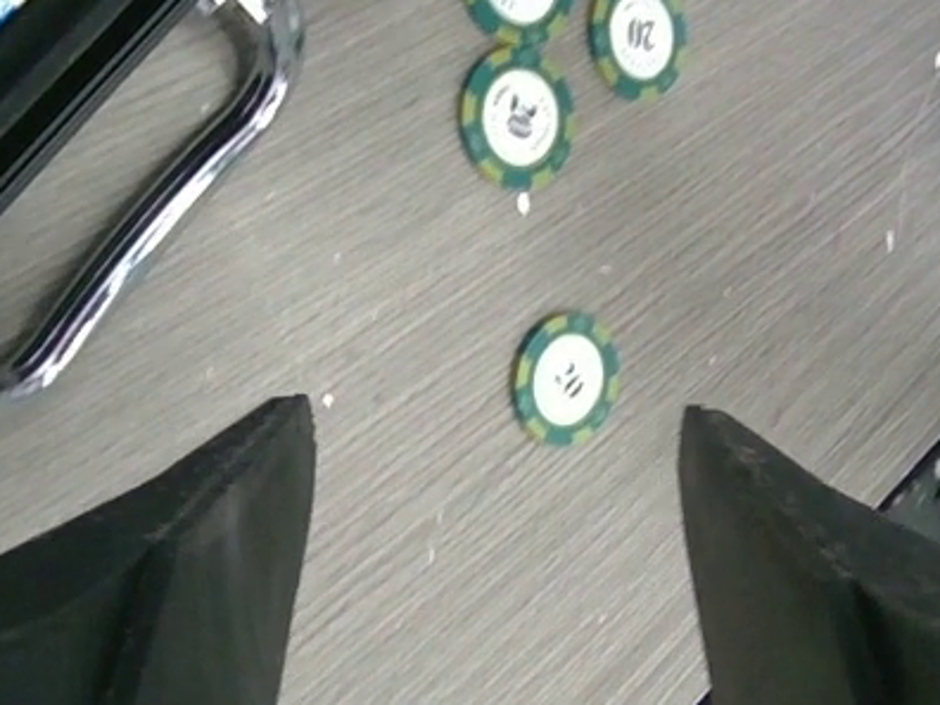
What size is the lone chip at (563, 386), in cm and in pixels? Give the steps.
Physical size ≈ 4.0 cm
Endpoints: (563, 312), (563, 445)
Size in pixels = 445 - 312 = 133 px
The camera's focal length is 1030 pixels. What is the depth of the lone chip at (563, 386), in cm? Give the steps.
Distance = focal length · physical size / size in pixels = 1030 · 4.0 / 133 = 31.0 cm
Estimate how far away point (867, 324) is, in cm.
40.5
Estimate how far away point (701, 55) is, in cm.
33.8
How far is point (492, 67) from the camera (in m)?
0.284
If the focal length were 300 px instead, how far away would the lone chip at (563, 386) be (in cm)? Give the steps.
Distance = focal length · physical size / size in pixels = 300 · 4.0 / 133 = 9.0 cm
